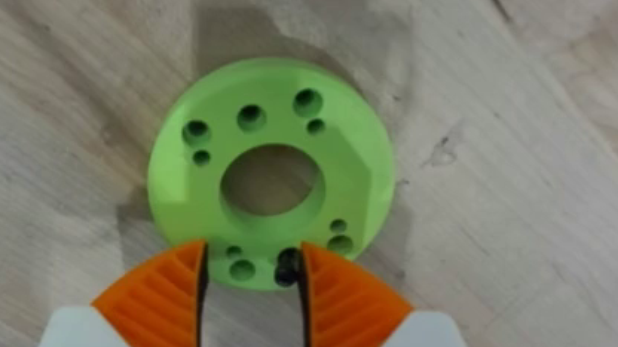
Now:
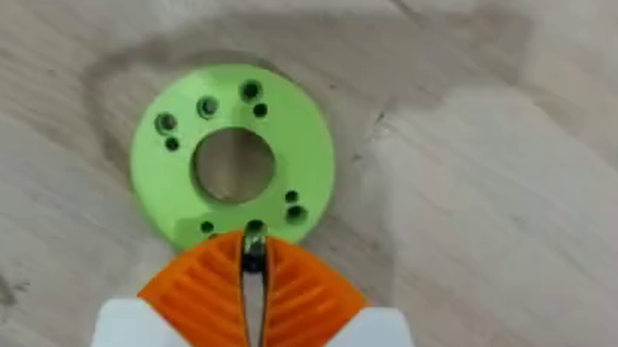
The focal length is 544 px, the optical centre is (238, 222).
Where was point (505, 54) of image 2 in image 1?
[603, 89]
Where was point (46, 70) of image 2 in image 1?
[38, 21]
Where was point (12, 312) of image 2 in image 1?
out of view
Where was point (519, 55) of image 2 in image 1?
[617, 93]
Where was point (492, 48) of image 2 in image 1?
[590, 79]
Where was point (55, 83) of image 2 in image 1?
[48, 40]
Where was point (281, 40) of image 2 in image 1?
[350, 32]
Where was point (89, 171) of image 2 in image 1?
[83, 156]
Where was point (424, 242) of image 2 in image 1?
[452, 281]
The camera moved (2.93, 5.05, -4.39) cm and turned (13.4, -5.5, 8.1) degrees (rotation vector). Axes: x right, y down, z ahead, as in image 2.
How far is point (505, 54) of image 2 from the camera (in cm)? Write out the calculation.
Same point in image 1: (603, 89)
Lens distortion: small
Without the rotation = (603, 89) rotated by (-13.4, 5.5, -8.1) degrees = (652, 159)
Disparity in x = 652 - 505 = 147 px
Pixels from centre = 652 - 238 = 414 px
Depth = (focal length · move right - pixels from centre · move ahead) / disparity = (544 · 2.93 - 414 · (-4.39)) / 147 = (1593.92 - (-1817.46)) / 147 = 3411.38 / 147 = 23.2 cm
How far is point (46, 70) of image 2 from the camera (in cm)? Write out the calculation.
Same point in image 1: (38, 21)
Lens distortion: small
Without the rotation = (38, 21) rotated by (-13.4, 5.5, -8.1) degrees = (88, 184)
Disparity in y = 184 - 70 = 114 px
Pixels from centre = 184 - 222 = -38 px
Depth = (focal length · move down - pixels from centre · move ahead) / disparity = (544 · 5.05 - (-38) · (-4.39)) / 114 = (2747.2 - 166.82) / 114 = 2580.38 / 114 = 22.6 cm
